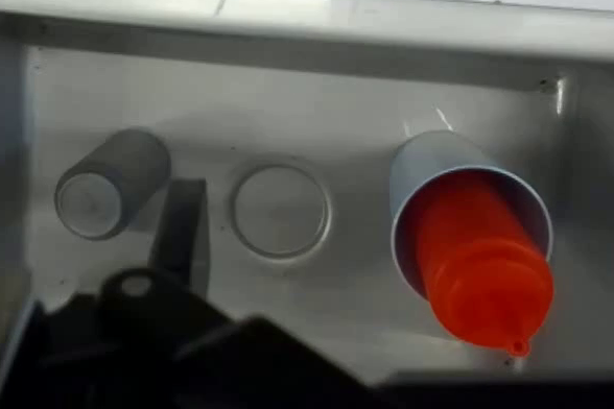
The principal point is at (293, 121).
[request] Could you estimate the x, y, z coordinates of the grey cylinder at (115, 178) relative to the camera? I'd like them in centimeters, and the axes are x right, y down, z forward.
[reply] -5.8, 2.0, 25.7
[request] Where in 3D space is the red squeeze bottle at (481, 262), relative to the camera? Use the camera axes x right, y down, z forward and give the answer in centimeters.
[reply] 5.3, 3.9, 20.9
